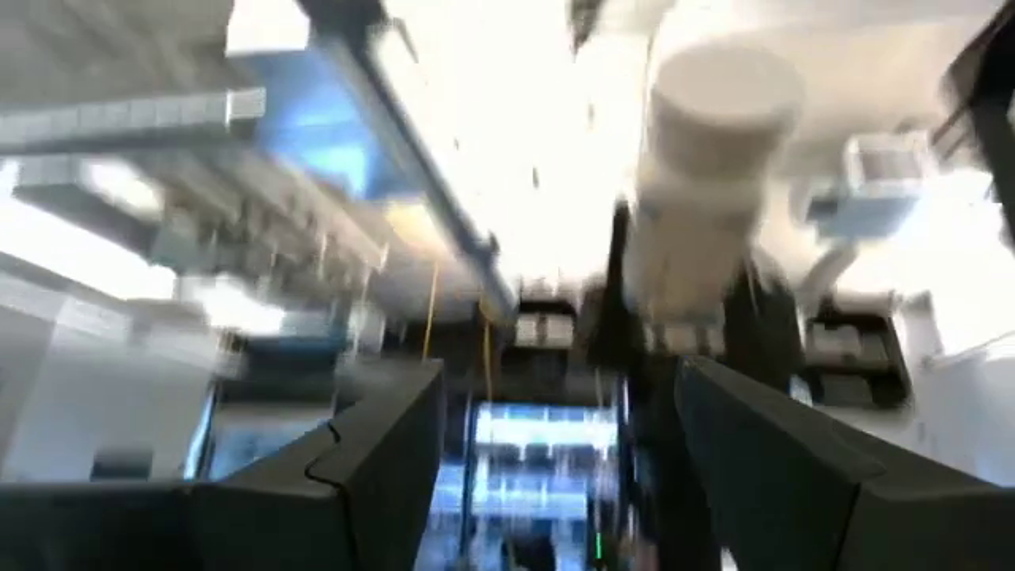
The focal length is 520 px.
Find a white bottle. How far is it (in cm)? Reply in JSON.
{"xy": [727, 89], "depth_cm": 13.7}
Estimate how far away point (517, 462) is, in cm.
444.0
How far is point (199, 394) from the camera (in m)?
4.75
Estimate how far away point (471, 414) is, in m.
4.68
